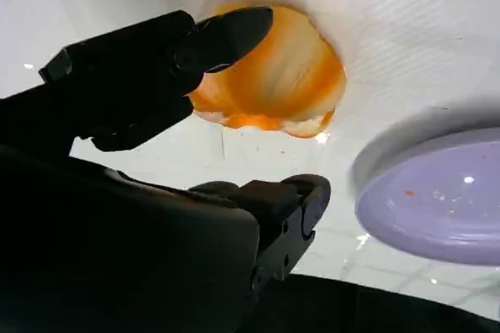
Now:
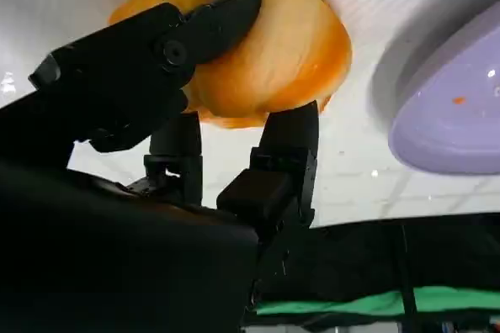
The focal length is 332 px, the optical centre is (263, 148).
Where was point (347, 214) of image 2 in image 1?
[311, 265]
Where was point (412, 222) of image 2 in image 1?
[366, 299]
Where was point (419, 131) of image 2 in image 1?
[378, 206]
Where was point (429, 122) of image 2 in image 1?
[387, 202]
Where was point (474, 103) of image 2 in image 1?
[419, 198]
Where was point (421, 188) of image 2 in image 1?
[375, 259]
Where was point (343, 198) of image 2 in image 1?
[312, 248]
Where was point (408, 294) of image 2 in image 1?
out of view
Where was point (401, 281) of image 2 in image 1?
out of view
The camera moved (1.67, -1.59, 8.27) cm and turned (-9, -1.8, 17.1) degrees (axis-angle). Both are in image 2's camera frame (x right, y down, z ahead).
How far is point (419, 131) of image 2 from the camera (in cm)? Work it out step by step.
Match in image 1: (378, 206)
Lens distortion: small
Without the rotation = (378, 206) rotated by (9, 1.8, -17.1) degrees = (393, 116)
Shift in x = 393 - 419 = -26 px
Pixels from centre = 393 - 263 = 130 px
Depth = (focal length × move right - pixels from centre × move ahead) / shift = (332 × 1.67 - 130 × 8.27) / (-26) = (554.44 - 1075.1) / (-26) = -520.66 / (-26) = 20.0 cm
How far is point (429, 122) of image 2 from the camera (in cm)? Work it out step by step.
Match in image 1: (387, 202)
Lens distortion: small
Without the rotation = (387, 202) rotated by (9, 1.8, -17.1) degrees = (401, 110)
Shift in x = 401 - 429 = -28 px
Pixels from centre = 401 - 263 = 138 px
Depth = (focal length × move right - pixels from centre × move ahead) / shift = (332 × 1.67 - 138 × 8.27) / (-28) = (554.44 - 1141.26) / (-28) = -586.82 / (-28) = 21.0 cm
